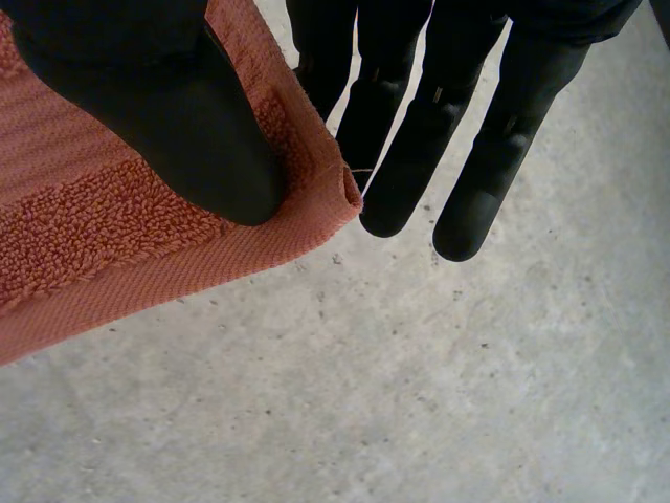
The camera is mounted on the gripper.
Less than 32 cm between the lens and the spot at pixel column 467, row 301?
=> no
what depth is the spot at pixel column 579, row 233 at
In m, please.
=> Estimated at 0.814 m.
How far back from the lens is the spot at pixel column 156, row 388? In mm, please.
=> About 475 mm from the camera.
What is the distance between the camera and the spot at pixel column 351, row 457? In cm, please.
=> 56.3 cm.
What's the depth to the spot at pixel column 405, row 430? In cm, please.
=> It's about 60.3 cm away.
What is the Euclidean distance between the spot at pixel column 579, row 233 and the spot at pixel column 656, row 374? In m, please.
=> Best guess: 0.359 m.
